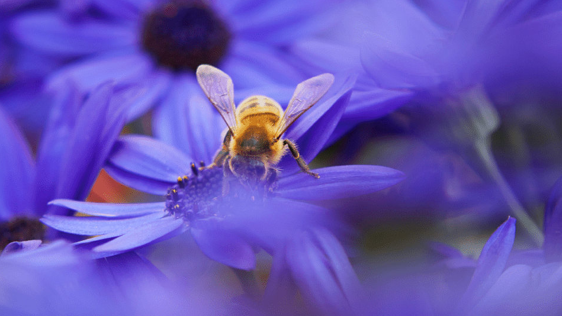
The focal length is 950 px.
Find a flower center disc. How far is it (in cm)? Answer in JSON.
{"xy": [185, 34], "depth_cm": 11.2}
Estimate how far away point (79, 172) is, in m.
0.092
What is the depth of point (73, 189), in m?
0.092
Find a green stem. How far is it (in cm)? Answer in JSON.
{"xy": [507, 190], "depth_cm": 9.1}
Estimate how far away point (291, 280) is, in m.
0.077
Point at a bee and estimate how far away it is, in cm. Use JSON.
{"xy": [257, 125], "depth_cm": 9.0}
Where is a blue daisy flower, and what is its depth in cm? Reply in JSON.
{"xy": [204, 29], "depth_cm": 11.3}
